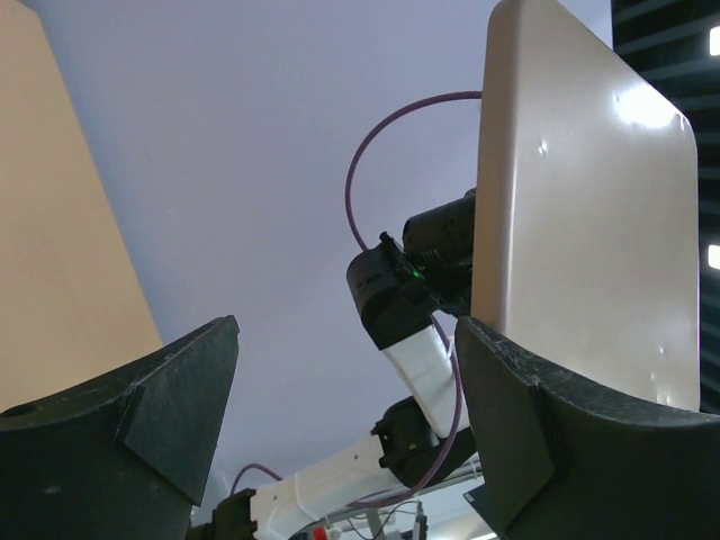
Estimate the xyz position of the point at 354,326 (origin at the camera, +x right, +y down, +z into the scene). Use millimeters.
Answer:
(-16, 98, 861)

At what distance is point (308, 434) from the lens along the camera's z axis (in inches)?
35.53

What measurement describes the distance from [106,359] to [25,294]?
160 millimetres

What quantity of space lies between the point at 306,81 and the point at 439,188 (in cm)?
30.2

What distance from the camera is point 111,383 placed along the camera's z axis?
0.089 meters

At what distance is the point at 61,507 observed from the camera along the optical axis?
2.58 inches

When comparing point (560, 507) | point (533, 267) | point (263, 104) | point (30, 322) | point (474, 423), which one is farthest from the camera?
point (263, 104)

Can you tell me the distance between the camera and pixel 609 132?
0.201 meters

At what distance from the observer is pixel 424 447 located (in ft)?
1.678

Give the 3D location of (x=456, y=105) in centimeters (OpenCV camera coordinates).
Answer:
(16.8, -31.0, 79.3)

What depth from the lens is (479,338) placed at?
0.389 feet

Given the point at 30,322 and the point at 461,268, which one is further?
the point at 30,322

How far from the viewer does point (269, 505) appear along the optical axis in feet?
1.849

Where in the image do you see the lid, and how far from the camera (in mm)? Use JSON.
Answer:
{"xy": [574, 225], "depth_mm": 182}

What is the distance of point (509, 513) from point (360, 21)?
798 mm

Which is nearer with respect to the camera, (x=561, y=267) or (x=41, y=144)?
(x=561, y=267)

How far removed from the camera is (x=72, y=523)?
0.227 feet

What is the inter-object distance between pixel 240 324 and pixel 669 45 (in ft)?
9.008
